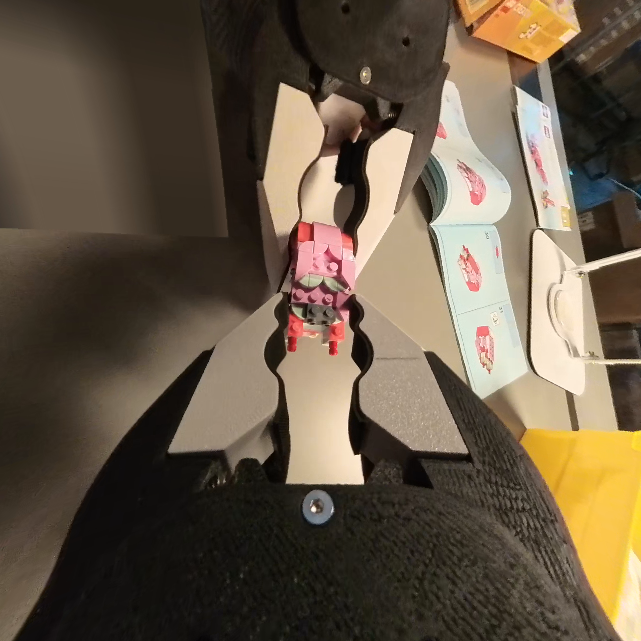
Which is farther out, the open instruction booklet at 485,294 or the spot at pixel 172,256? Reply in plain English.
It would be the open instruction booklet at 485,294.
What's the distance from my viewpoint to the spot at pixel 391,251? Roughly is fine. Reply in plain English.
Estimated at 26 cm.
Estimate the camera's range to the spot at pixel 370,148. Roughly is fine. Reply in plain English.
That's 14 cm.
